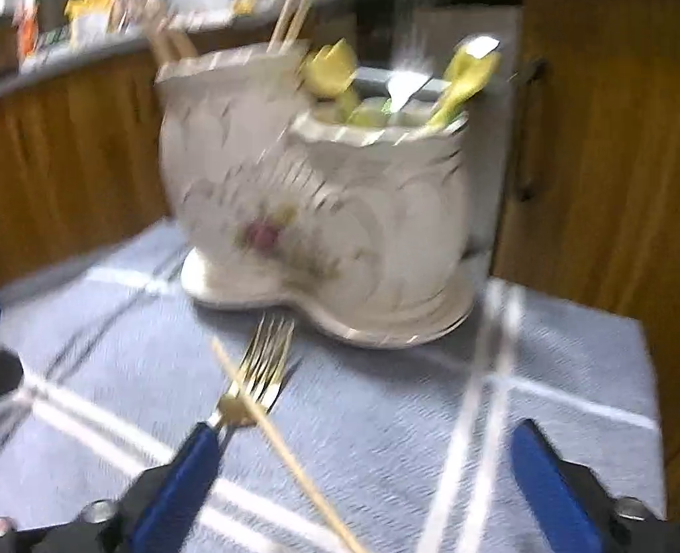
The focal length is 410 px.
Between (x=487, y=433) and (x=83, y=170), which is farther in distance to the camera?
(x=83, y=170)

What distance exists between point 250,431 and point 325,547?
0.067 metres

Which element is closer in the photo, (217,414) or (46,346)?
(217,414)

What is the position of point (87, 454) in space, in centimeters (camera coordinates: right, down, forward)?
(-12.9, 8.4, 16.2)

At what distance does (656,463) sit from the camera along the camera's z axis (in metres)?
0.137

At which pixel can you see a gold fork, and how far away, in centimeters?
(260, 369), 20.6 centimeters

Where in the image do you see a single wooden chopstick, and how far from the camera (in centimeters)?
(327,515), 13.9 centimeters

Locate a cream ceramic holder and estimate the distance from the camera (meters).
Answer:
(300,203), 0.178 meters

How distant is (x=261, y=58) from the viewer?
170 millimetres

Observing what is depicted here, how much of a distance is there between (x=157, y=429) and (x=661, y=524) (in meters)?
0.202

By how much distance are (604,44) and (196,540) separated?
423 mm

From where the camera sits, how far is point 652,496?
123 mm

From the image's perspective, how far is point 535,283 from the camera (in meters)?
0.407

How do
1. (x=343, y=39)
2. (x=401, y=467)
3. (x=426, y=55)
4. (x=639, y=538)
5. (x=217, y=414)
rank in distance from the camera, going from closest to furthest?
(x=639, y=538) → (x=401, y=467) → (x=217, y=414) → (x=426, y=55) → (x=343, y=39)

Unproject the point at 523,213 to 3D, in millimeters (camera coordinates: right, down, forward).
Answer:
(194, -71, 401)

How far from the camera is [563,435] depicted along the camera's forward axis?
160mm

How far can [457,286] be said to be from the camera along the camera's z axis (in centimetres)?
21.6

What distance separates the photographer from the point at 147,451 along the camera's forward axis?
0.543 feet

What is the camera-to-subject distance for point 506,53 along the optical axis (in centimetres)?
35.2

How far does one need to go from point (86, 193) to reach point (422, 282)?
133.2cm
